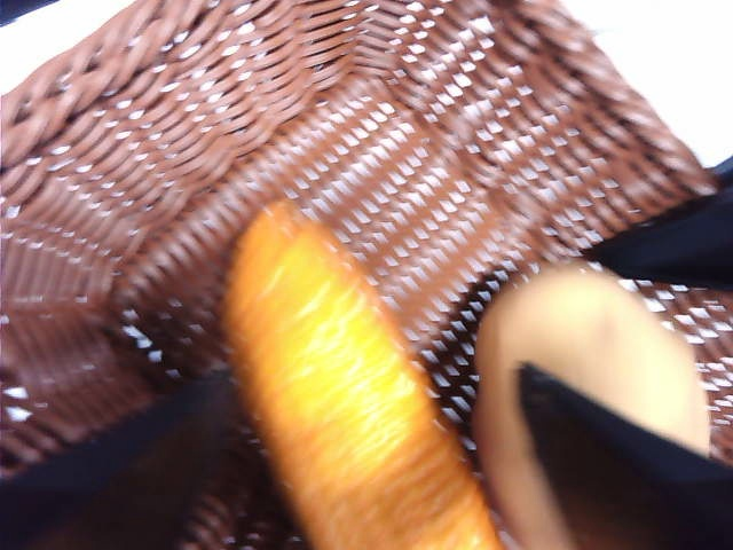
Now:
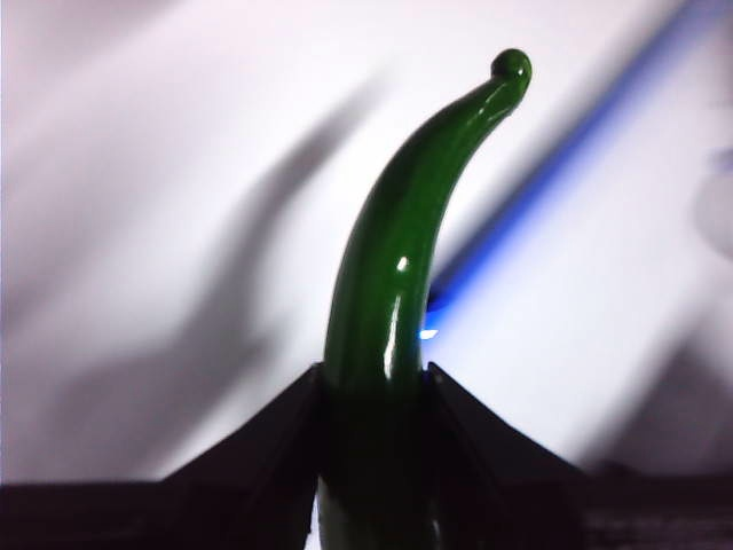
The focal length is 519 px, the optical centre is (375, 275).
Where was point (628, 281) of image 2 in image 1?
out of view
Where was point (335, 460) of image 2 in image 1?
moved
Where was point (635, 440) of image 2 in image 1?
out of view
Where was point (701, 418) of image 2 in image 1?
out of view
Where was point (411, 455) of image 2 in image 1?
moved
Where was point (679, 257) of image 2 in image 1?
out of view
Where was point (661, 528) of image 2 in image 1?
on the gripper
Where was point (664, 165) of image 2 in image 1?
out of view
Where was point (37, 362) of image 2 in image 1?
out of view
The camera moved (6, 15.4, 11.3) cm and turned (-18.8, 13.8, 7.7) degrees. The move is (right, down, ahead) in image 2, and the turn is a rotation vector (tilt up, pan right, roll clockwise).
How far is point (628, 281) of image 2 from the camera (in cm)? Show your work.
In image 1: out of view, so can't triangulate
Depth: about 29.5 cm
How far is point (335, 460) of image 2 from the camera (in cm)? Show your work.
In image 1: it moved, so can't triangulate
Depth: about 10.7 cm
